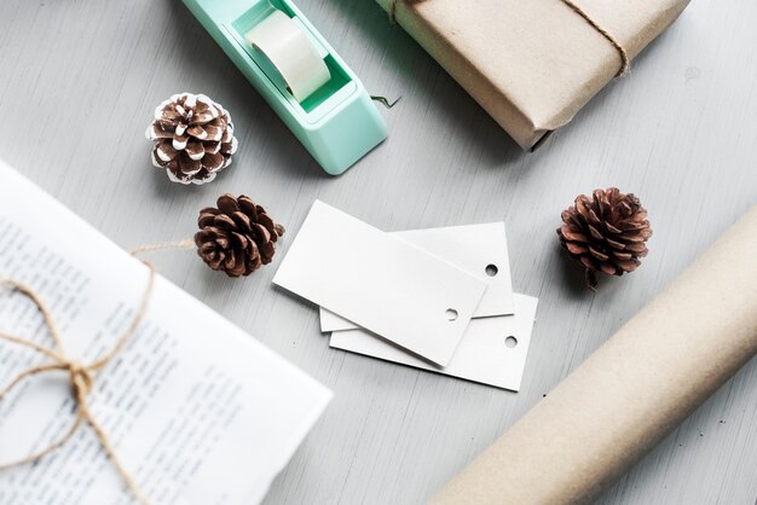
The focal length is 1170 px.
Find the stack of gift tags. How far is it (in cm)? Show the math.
Position in the image: (414, 295)
Edge pixels: (290, 249), (530, 336)
Apparent span = √((530 − 290)² + (336 − 249)²) = 255 px
Physical span ≈ 12.2 cm
Distance from the camera = focal length × physical span / apparent span = 1170 × 12.2 / 255 = 56.0 cm
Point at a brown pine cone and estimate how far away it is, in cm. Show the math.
Position in the image: (605, 233)
Edge pixels: (587, 284), (630, 193)
Apparent span = √((630 − 587)² + (284 − 193)²) = 101 px
Physical span ≈ 4.7 cm
Distance from the camera = focal length × physical span / apparent span = 1170 × 4.7 / 101 = 54.4 cm
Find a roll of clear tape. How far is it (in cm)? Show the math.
Position in the image: (290, 54)
Edge pixels: (263, 19), (317, 88)
Apparent span = √((317 − 263)² + (88 − 19)²) = 88 px
Physical span ≈ 4.0 cm
Distance from the camera = focal length × physical span / apparent span = 1170 × 4.0 / 88 = 53.2 cm
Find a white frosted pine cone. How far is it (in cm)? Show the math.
Position in the image: (191, 138)
Edge pixels: (178, 94), (204, 183)
Apparent span = √((204 − 178)² + (183 − 94)²) = 93 px
Physical span ≈ 4.3 cm
Distance from the camera = focal length × physical span / apparent span = 1170 × 4.3 / 93 = 54.1 cm
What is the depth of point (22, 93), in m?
0.578
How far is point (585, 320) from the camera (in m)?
0.565
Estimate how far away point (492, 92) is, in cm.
54.8
